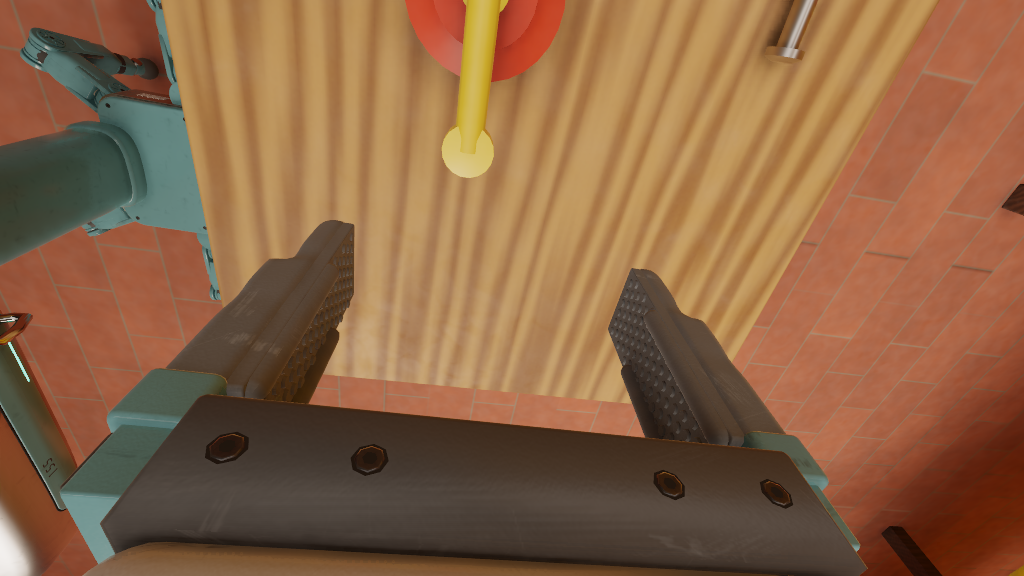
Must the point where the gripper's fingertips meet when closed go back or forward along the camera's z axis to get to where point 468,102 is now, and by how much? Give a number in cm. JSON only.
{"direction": "forward", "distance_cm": 12.3}

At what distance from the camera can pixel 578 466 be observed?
6.3cm

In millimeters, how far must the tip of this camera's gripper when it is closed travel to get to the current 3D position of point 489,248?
289

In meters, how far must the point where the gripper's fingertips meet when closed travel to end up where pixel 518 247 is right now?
0.29

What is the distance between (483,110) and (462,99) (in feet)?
0.05

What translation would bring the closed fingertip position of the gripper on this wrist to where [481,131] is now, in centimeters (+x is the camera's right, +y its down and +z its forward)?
(-1.4, -10.3, 13.6)

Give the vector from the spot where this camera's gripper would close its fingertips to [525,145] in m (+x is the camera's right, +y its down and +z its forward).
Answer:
(0.019, -0.126, 0.234)

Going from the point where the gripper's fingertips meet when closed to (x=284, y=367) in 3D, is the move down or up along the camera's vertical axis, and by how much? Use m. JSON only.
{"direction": "down", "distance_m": 0.019}

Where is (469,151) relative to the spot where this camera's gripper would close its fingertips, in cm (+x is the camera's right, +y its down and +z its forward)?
(-2.2, -9.0, 13.9)

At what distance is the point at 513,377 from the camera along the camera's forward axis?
0.53m

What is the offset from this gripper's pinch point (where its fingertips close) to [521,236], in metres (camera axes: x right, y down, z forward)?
(0.017, -0.049, 0.281)

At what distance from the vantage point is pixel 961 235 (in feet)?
4.60

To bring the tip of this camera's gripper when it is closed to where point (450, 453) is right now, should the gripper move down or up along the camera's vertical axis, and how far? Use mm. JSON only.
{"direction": "down", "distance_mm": 26}

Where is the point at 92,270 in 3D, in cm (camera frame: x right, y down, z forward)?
(-129.3, -5.4, 132.3)

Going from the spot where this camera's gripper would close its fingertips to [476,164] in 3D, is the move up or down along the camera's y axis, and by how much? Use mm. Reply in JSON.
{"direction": "up", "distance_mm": 83}

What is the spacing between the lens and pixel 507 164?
1.298ft

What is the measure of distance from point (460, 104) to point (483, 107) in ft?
0.05

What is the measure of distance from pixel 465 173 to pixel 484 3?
0.10m

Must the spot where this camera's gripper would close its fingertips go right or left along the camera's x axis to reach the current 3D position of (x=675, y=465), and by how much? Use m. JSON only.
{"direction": "right", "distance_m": 0.033}

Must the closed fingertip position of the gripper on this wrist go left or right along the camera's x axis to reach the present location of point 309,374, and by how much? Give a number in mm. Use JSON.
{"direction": "left", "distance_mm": 45}
